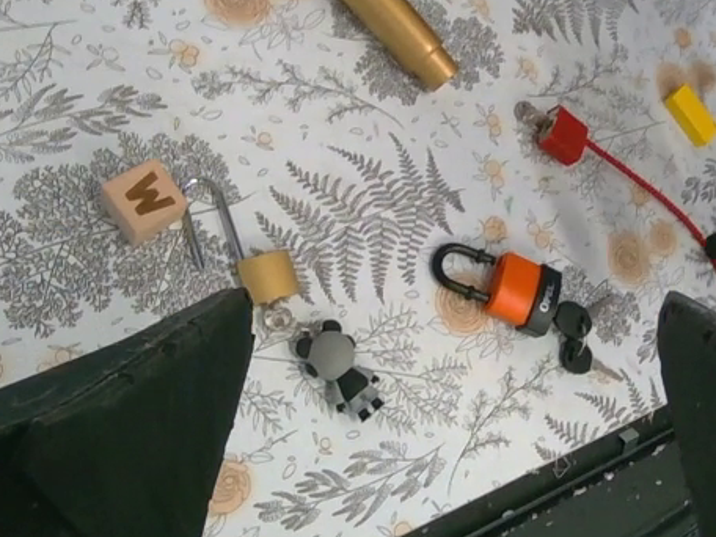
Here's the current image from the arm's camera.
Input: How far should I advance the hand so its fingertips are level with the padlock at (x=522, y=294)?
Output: 157 millimetres
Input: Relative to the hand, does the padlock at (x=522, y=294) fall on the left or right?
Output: right
